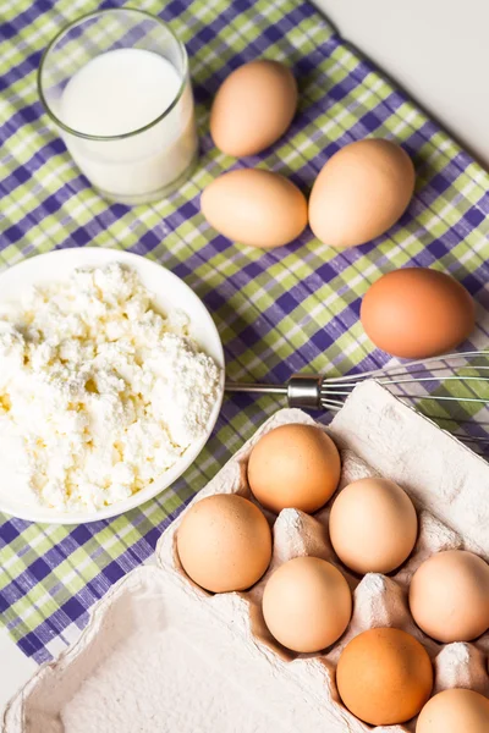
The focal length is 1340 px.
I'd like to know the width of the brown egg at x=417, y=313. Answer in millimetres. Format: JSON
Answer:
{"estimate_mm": 45}
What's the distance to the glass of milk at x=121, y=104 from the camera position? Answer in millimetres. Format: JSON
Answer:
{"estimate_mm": 712}
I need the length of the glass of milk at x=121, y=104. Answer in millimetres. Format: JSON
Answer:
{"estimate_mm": 105}
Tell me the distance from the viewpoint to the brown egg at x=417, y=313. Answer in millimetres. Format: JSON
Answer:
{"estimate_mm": 657}
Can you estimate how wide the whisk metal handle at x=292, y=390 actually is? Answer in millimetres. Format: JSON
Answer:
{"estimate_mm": 16}
